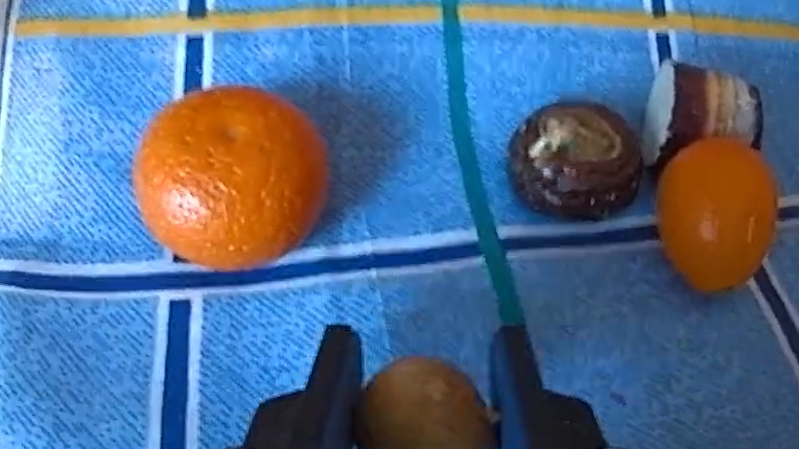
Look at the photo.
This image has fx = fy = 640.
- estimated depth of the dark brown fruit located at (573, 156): 6 inches.
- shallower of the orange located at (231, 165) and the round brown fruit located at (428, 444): The round brown fruit.
